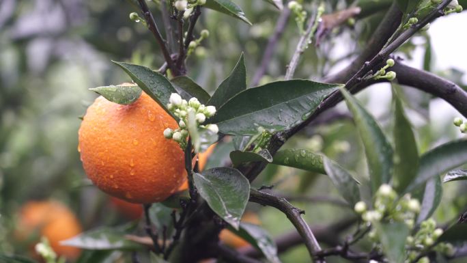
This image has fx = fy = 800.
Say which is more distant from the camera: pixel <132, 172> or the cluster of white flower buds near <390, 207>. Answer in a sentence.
As for pixel <132, 172> and the cluster of white flower buds near <390, 207>, the farther away is pixel <132, 172>.
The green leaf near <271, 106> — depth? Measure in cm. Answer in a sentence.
The camera sees the green leaf near <271, 106> at a depth of 49 centimetres.
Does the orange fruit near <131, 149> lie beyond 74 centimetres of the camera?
No
